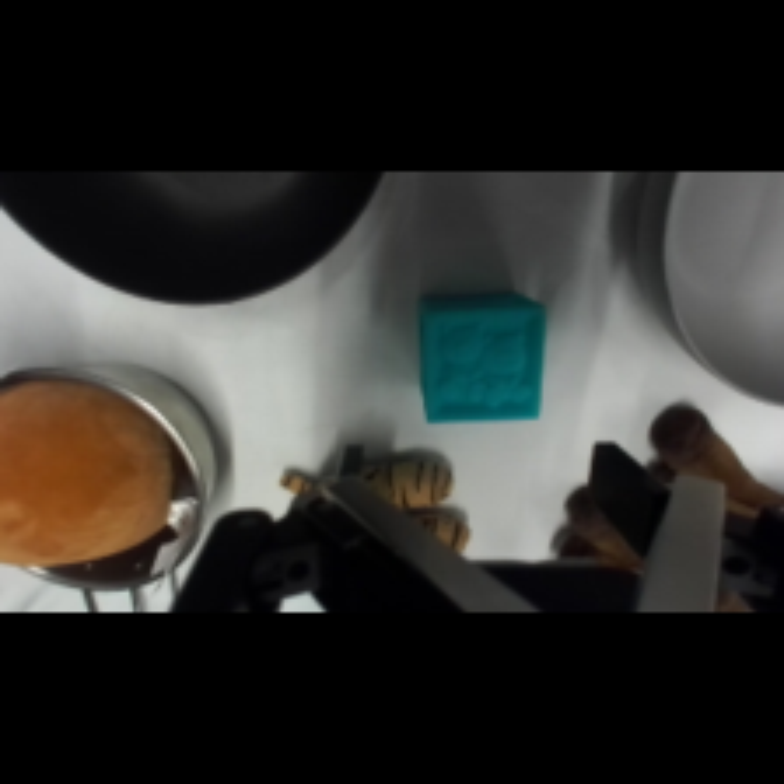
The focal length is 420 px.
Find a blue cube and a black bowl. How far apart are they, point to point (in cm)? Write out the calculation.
Blue cube: pixel (484, 358), depth ≈ 20.2 cm
Black bowl: pixel (187, 239), depth ≈ 21.6 cm
Offset across the image ≈ 16.1 cm
Depth offset = 21.6 - 20.2 = 1.4 cm
Distance = sqrt(offset across the image^2 + depth offset^2) = sqrt(16.1^2 + 1.4^2) = 16.2 cm
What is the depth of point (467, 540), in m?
0.282
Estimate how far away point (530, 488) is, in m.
0.280
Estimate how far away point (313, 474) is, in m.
0.276
